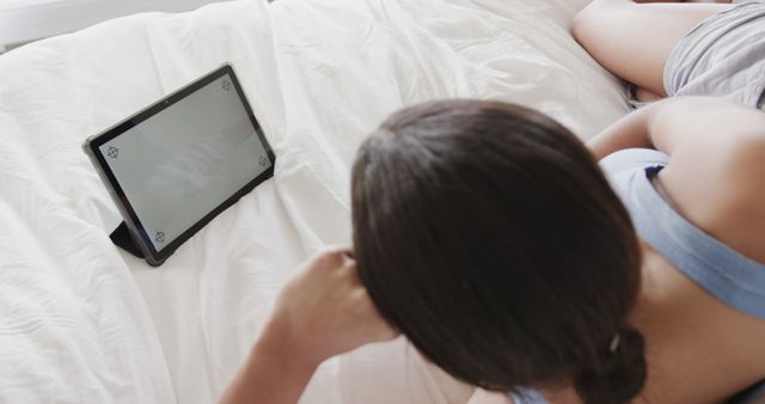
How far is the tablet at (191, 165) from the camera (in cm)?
85.2
